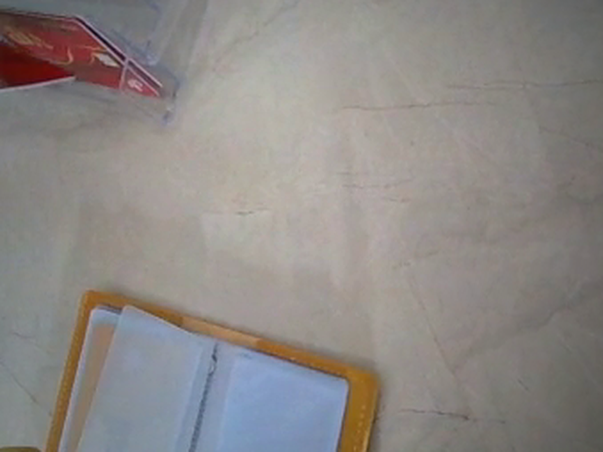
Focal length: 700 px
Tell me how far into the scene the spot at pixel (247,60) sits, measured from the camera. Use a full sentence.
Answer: The spot at pixel (247,60) has a depth from the camera of 0.316 metres.
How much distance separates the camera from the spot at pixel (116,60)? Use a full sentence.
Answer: Relative to the camera, the spot at pixel (116,60) sits at a depth of 0.322 metres.
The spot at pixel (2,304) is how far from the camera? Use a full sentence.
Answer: The camera is separated from the spot at pixel (2,304) by 0.386 metres.
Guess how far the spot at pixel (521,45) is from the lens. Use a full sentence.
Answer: In camera coordinates, the spot at pixel (521,45) has a depth of 0.242 metres.
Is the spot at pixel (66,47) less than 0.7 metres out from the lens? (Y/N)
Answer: Y
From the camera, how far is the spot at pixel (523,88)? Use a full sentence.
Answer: The spot at pixel (523,88) is at a depth of 0.239 metres.
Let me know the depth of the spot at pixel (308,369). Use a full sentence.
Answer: The range from the camera to the spot at pixel (308,369) is 0.267 metres.
